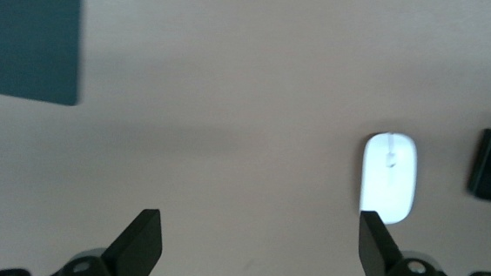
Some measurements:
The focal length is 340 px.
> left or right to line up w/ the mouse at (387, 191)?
right
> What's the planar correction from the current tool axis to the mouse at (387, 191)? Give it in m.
0.131 meters right, 0.059 meters down
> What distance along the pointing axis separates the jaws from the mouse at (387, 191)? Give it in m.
approximately 0.215 meters
